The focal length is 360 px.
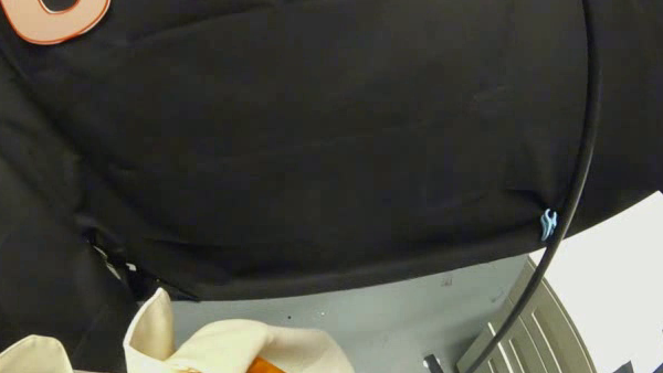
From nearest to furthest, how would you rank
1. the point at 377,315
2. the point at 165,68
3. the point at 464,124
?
the point at 165,68 < the point at 464,124 < the point at 377,315

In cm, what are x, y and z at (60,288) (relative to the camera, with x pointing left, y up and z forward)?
(72.0, -33.4, 71.1)

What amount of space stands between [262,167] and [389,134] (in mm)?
339

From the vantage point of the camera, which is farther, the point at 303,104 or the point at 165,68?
the point at 303,104

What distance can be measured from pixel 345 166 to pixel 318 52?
1.102ft

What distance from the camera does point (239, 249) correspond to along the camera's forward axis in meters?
1.046

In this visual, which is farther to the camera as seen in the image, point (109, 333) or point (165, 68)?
point (109, 333)

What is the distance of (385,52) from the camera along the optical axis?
750 mm

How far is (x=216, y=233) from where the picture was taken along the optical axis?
0.988m

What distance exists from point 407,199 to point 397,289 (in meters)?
0.409

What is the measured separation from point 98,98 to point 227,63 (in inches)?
12.89

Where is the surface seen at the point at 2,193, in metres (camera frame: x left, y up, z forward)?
(0.816, -0.021, 0.595)

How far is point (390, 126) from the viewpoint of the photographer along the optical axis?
0.869 meters

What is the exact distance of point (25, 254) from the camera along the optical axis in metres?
0.630

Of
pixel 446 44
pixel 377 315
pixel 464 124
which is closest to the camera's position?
pixel 446 44

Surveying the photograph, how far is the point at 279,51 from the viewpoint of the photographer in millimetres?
696

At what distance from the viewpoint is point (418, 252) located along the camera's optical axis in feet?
3.913

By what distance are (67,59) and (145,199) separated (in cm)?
49.5

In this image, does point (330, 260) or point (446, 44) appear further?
point (330, 260)

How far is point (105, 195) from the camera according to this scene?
87.0 cm

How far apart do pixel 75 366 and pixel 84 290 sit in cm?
27.5

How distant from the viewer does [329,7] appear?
661 mm

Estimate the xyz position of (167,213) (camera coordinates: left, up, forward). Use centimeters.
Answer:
(46.6, -9.0, 92.2)
